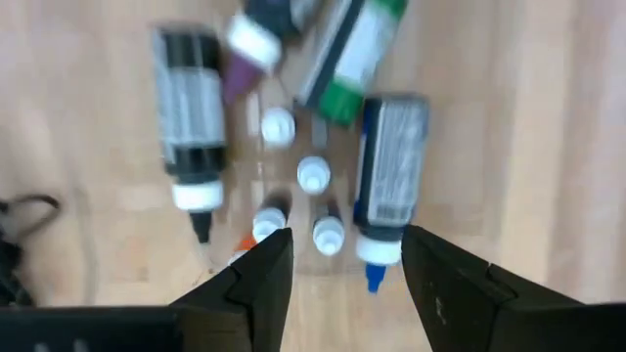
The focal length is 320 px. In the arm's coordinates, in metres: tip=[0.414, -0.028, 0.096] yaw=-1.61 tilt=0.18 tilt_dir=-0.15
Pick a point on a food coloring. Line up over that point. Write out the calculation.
Food coloring: at (315, 176)
Spot straight below the gripper: (329, 183)
Gap right in the image ≈ -0.009 m
Gap up in the image ≈ 0.010 m
Image right, in the arm's axes = (cos(yaw), sin(yaw)) = (cos(-1.61), sin(-1.61)) = (-0.039, -0.999)
Image up, in the arm's axes = (-sin(yaw), cos(yaw)) = (0.999, -0.039)
Move = gap right · image right + gap up · image up = -0.009 · (-0.039, -0.999) + 0.010 · (0.999, -0.039) = (0.010, 0.009) m
Goal = tip + move = (0.414, -0.028) + (0.010, 0.009) = (0.424, -0.019) m
Distance to move = √(0.010² + 0.009²) = 0.013 m
Lined up before moving (within 0.02 m)? 0.013 < 0.02, so yes
